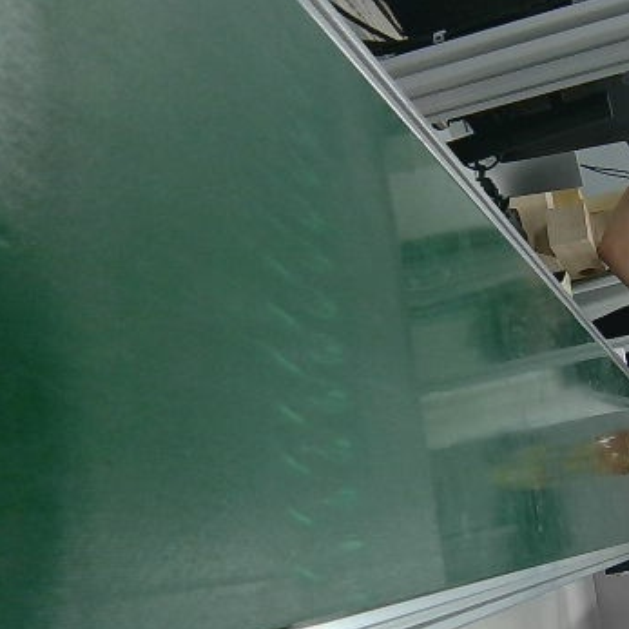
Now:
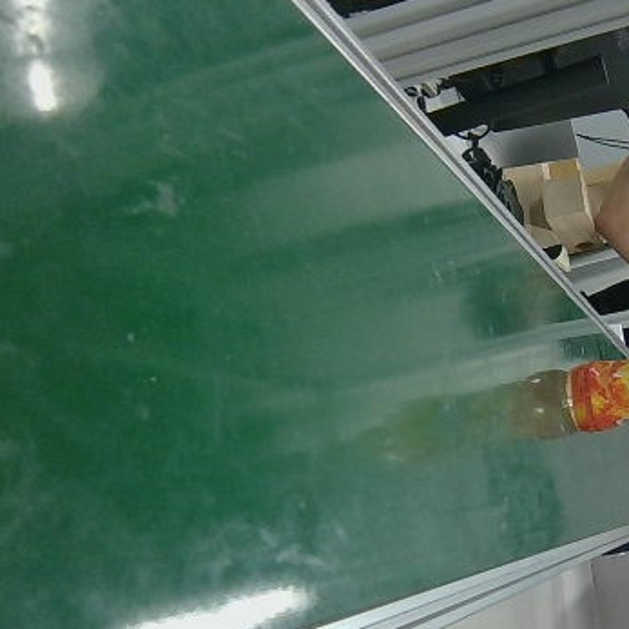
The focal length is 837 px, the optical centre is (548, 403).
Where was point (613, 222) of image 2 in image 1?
[615, 249]
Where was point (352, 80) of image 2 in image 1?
[392, 122]
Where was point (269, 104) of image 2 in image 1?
[327, 146]
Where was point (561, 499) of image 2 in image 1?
[572, 512]
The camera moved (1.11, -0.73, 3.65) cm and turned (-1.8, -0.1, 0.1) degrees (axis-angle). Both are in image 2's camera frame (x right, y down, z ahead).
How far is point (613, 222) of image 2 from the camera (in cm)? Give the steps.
Same point in image 1: (615, 249)
Lens distortion: small
Without the rotation = (615, 249) rotated by (1.8, 0.1, -0.1) degrees = (617, 222)
Disparity in x = 617 - 613 = 4 px, too small to triangulate
Estimated depth ≈ 193.7 cm
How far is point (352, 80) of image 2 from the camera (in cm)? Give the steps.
Same point in image 1: (392, 122)
Lens distortion: small
Without the rotation = (392, 122) rotated by (1.8, 0.1, -0.1) degrees = (391, 93)
Disparity in x = 391 - 352 = 39 px
Pixels from centre = 391 - 548 = -157 px
Depth = (focal length × move right - pixels from centre × move ahead) / disparity = (837 × 1.11 - (-157) × 3.65) / 39 = (929.07 - (-573.05)) / 39 = 1502.12 / 39 = 38.5 cm
